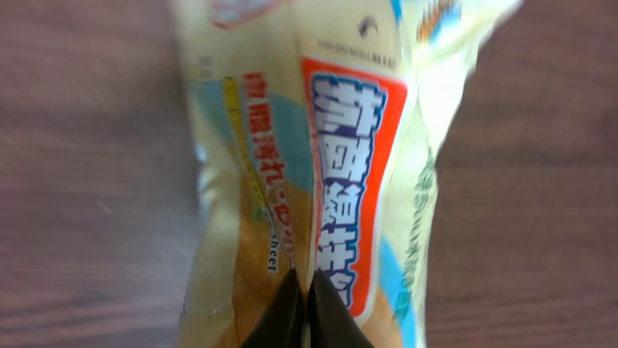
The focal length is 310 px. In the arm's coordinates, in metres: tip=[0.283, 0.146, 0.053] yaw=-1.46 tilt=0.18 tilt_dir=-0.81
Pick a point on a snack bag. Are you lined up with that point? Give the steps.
Snack bag: pixel (359, 121)
Where the gripper would land: (289, 205)
Offset right in the picture ≈ 0.022 m
Offset up in the picture ≈ 0.046 m
Picture right, in the arm's axes = (cos(yaw), sin(yaw)) = (cos(-1.46), sin(-1.46)) = (0.111, -0.994)
Picture up, in the arm's axes = (-sin(yaw), cos(yaw)) = (0.994, 0.111)
Move = offset right × picture right + offset up × picture up = 0.022 × (0.111, -0.994) + 0.046 × (0.994, 0.111) = (0.048, -0.017) m
Target = tip + move = (0.283, 0.146) + (0.048, -0.017) = (0.331, 0.129) m
Distance to move = √(0.048² + (-0.017)²) = 0.051 m
Lined up (within 0.02 m)? 0.051 ≥ 0.02, so no
